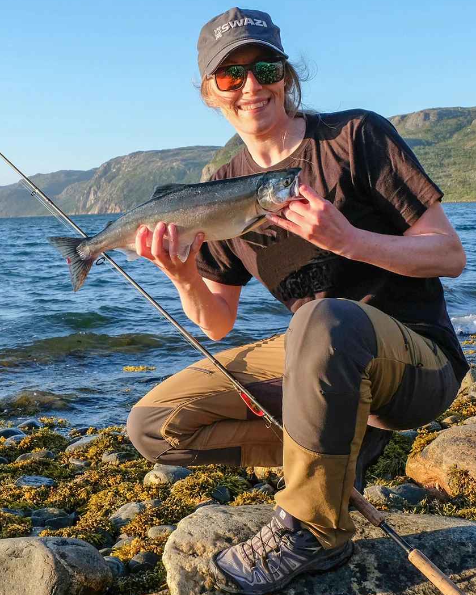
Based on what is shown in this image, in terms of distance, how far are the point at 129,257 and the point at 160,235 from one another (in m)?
0.60

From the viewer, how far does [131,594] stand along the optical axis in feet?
13.0

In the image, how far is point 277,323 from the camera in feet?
52.0

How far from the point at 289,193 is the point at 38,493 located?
4.14 metres

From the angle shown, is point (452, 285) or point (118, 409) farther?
point (452, 285)

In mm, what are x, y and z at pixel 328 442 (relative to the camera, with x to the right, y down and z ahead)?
(406, 646, 2940)

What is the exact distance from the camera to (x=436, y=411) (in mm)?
3627

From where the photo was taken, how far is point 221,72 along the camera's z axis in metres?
4.15

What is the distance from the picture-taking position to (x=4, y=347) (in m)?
13.6

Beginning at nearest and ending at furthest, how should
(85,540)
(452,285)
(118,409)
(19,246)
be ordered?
(85,540)
(118,409)
(452,285)
(19,246)

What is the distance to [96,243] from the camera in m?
4.60

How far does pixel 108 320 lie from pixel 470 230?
45.1m

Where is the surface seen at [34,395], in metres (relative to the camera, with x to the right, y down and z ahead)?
(-3.14, 1.52, 10.23)

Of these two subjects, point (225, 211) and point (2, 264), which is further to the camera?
point (2, 264)

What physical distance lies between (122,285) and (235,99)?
817 inches

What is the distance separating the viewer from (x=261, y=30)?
13.3 feet

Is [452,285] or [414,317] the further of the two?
[452,285]

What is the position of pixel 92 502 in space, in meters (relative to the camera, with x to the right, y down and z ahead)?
(-1.29, 1.83, 5.90)

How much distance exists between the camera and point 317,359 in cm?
297

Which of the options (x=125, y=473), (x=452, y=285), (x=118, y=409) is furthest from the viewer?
(x=452, y=285)

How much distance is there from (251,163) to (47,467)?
174 inches

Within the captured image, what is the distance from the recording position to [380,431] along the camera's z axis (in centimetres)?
407

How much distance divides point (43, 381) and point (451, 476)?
775 centimetres
